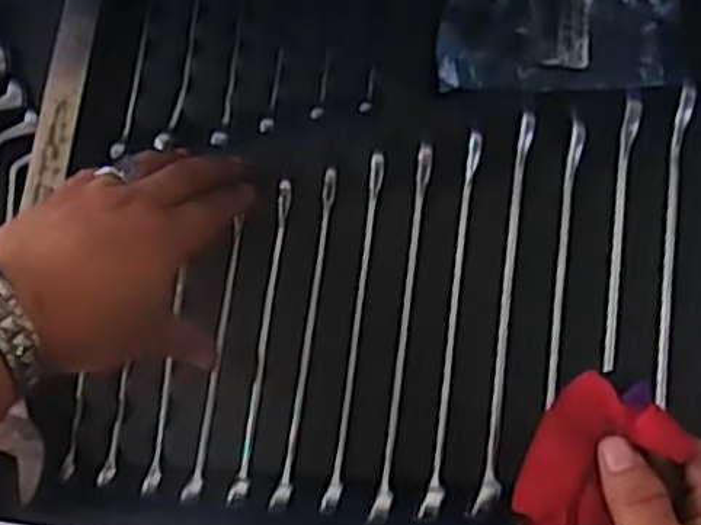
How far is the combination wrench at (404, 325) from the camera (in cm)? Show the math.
Edge pixels: (430, 145), (377, 520)
Physical span parallel to the image plane ≈ 20.6 cm
Span in pixels = √((430 − 377)² + (520 − 145)²) = 379 px
Focal length ≈ 920 px
Depth = focal length × physical span ÷ span in pixels = 920 × 20.6 ÷ 379 = 50.0 cm
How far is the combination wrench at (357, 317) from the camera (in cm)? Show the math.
Edge pixels: (382, 153), (330, 510)
Physical span parallel to the image plane ≈ 19.6 cm
Span in pixels = √((382 − 330)² + (510 − 153)²) = 361 px
Depth = focal length × physical span ÷ span in pixels = 920 × 19.6 ÷ 361 = 50.0 cm
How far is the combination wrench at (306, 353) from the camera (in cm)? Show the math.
Edge pixels: (334, 172), (280, 507)
Physical span parallel to the image plane ≈ 18.5 cm
Span in pixels = √((334 − 280)² + (507 − 172)²) = 339 px
Depth = focal length × physical span ÷ span in pixels = 920 × 18.5 ÷ 339 = 50.2 cm
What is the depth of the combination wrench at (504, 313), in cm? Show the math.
Edge pixels: (533, 111), (484, 507)
Physical span parallel to the image plane ≈ 21.7 cm
Span in pixels = √((533 − 484)² + (507 − 111)²) = 399 px
Depth = focal length × physical span ÷ span in pixels = 920 × 21.7 ÷ 399 = 50.0 cm
